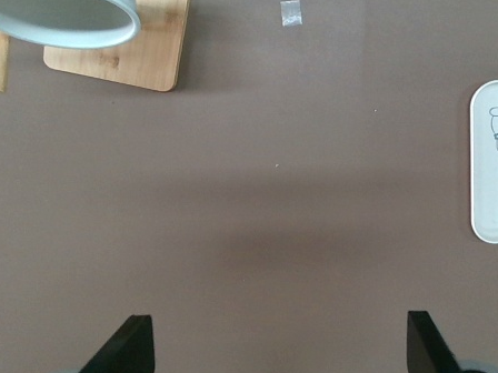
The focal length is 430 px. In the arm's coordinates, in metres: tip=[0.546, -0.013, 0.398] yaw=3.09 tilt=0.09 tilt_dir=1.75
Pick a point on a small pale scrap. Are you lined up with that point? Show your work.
Small pale scrap: pixel (290, 6)
Going straight down, the gripper lands at: (295, 153)
Offset right in the picture ~ -0.002 m
Offset up in the picture ~ 0.185 m
Picture right, in the arm's axes = (cos(yaw), sin(yaw)) = (cos(3.09), sin(3.09)) = (-0.999, 0.052)
Picture up, in the arm's axes = (-sin(yaw), cos(yaw)) = (-0.052, -0.999)
Move = offset right * picture right + offset up * picture up = -0.002 * (-0.999, 0.052) + 0.185 * (-0.052, -0.999) = (-0.008, -0.185) m
Goal = tip + move = (0.546, -0.013) + (-0.008, -0.185) = (0.538, -0.198) m
Length of the move = sqrt((-0.008)**2 + (-0.185)**2) = 0.185 m
Lined up (within 0.02 m)? 0.185 >= 0.02, so no
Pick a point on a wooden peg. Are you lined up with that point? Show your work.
Wooden peg: pixel (1, 39)
Going straight down, the gripper lands at: (295, 153)
Offset right in the picture ~ -0.200 m
Offset up in the picture ~ 0.125 m
Picture right, in the arm's axes = (cos(yaw), sin(yaw)) = (cos(3.09), sin(3.09)) = (-0.999, 0.052)
Picture up, in the arm's axes = (-sin(yaw), cos(yaw)) = (-0.052, -0.999)
Move = offset right * picture right + offset up * picture up = -0.200 * (-0.999, 0.052) + 0.125 * (-0.052, -0.999) = (0.193, -0.135) m
Goal = tip + move = (0.546, -0.013) + (0.193, -0.135) = (0.739, -0.148) m
Length of the move = sqrt(0.193**2 + (-0.135)**2) = 0.236 m
Lined up (within 0.02 m)? 0.236 >= 0.02, so no
